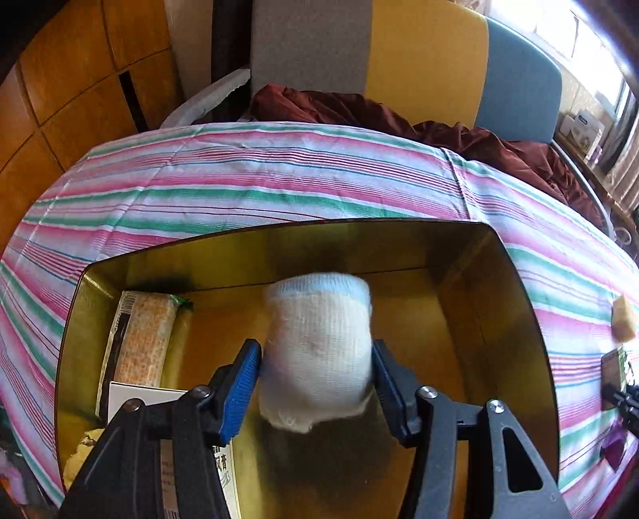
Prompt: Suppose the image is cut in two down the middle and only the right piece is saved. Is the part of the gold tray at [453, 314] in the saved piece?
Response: Yes.

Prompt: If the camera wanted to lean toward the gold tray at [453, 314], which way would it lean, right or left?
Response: Right.

